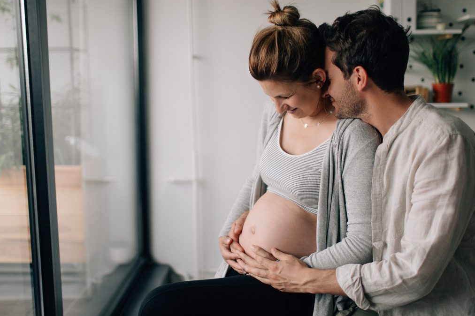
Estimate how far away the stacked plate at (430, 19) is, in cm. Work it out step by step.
Endpoints: (416, 19), (441, 20)
Physical size ≈ 13.0 cm
Apparent size = √((441 − 416)² + (20 − 19)²) = 25 px
Focal length ≈ 460 px
Distance from the camera = focal length × physical size / apparent size = 460 × 13.0 / 25 = 239.2 cm
